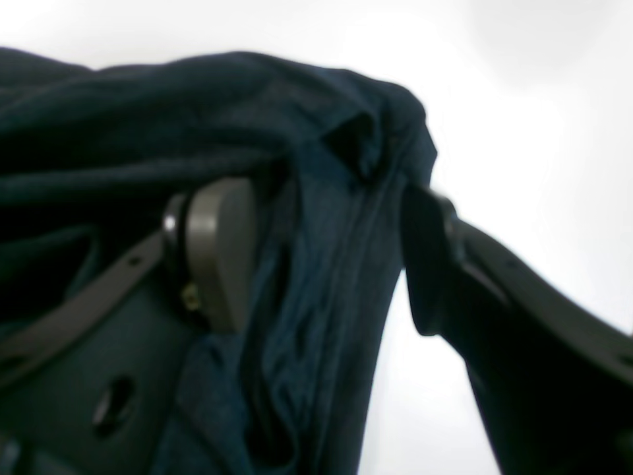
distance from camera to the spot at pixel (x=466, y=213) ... 16.1 centimeters
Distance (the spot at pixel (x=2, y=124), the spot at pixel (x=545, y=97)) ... 21.1 centimeters
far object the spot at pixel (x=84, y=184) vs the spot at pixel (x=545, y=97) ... the spot at pixel (x=545, y=97)
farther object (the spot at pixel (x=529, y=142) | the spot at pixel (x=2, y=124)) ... the spot at pixel (x=529, y=142)
